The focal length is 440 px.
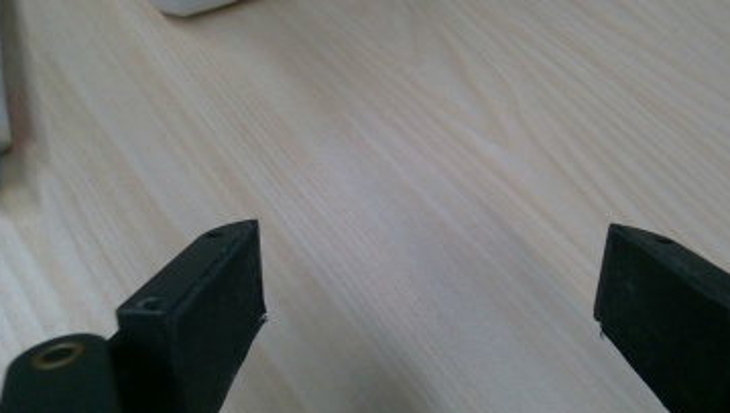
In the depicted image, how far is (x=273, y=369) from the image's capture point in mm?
141

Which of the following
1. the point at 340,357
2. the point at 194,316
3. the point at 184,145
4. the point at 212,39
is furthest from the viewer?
the point at 212,39

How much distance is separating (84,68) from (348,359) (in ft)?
0.502

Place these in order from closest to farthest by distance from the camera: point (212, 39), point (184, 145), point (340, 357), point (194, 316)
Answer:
point (194, 316) < point (340, 357) < point (184, 145) < point (212, 39)

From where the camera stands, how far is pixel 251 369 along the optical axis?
0.140m

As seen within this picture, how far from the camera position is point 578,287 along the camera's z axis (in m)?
0.169

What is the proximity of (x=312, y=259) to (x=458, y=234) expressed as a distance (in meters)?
0.057

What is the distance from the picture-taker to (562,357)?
15.6 centimetres

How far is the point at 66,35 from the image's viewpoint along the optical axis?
0.185 m

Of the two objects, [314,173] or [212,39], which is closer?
[314,173]

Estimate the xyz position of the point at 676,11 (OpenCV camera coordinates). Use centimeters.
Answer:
(18.8, -11.8, 25.8)

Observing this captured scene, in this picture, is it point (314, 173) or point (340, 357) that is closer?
point (340, 357)

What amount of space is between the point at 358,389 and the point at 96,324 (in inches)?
3.33

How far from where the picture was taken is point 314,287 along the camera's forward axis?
0.505 ft

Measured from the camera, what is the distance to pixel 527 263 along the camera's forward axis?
0.170 meters

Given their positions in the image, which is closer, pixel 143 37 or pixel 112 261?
pixel 112 261

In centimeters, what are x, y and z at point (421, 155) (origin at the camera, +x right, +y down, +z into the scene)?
(2.4, -2.1, 18.5)

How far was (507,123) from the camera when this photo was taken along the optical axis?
7.85 inches

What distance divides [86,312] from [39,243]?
0.029 meters

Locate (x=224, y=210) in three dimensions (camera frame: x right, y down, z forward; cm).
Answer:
(-5.0, 0.2, 16.2)

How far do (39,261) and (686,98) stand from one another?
0.974ft

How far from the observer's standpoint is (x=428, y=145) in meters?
0.187

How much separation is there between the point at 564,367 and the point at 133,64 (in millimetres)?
204
